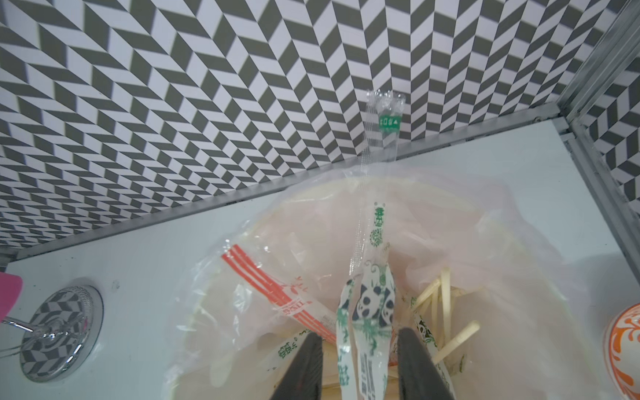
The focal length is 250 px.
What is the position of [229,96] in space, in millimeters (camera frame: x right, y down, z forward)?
(-103, -111, 297)

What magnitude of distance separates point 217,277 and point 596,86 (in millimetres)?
495

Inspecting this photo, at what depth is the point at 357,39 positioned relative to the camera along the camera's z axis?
0.803ft

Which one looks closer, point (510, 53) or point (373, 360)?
point (373, 360)

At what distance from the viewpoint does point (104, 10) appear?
0.217 m

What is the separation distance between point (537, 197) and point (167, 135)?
52.4 cm

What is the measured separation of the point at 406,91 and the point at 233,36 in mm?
202

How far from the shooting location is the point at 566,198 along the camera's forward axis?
0.320 m

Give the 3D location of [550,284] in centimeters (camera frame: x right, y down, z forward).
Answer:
(10.0, 3.4, 9.6)

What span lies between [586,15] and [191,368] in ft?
1.505

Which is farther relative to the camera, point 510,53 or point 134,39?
point 510,53

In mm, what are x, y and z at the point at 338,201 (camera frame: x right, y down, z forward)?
(13, 1, 148)

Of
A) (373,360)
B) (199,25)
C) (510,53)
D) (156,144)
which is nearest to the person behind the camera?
(373,360)

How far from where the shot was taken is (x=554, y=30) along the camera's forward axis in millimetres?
254

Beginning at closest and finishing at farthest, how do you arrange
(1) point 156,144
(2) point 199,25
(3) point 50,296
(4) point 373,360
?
(4) point 373,360 < (2) point 199,25 < (1) point 156,144 < (3) point 50,296

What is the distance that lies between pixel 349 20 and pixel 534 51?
234 mm

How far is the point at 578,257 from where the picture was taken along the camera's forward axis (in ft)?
0.955

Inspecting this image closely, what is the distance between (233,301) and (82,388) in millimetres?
490

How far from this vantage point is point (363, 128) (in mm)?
360

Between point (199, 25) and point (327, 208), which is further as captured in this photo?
point (199, 25)

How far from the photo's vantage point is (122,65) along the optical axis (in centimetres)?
25.8

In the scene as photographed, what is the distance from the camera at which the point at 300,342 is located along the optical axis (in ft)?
0.587

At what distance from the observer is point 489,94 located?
33.1 cm
